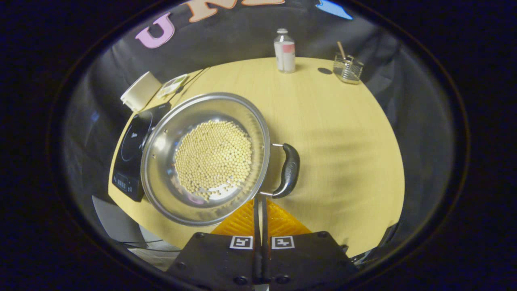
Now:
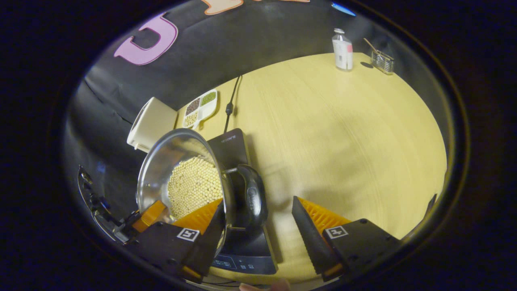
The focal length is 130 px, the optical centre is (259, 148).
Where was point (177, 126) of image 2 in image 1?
[156, 94]
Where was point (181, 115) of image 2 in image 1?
[161, 87]
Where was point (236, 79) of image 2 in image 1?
[203, 69]
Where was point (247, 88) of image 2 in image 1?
[205, 78]
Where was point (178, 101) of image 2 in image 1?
[166, 77]
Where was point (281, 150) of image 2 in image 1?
hidden
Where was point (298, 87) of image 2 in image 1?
[227, 82]
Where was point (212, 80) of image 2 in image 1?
[189, 67]
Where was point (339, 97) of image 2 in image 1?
[247, 92]
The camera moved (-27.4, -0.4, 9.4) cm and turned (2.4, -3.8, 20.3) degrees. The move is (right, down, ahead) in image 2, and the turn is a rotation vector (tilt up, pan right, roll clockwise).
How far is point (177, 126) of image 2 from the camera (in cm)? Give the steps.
Same point in image 1: (156, 94)
Lens distortion: too large to triangulate
Depth by eye ≈ 42.1 cm
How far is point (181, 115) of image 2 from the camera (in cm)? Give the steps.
Same point in image 1: (161, 87)
Lens distortion: too large to triangulate
Depth by eye ≈ 44.0 cm
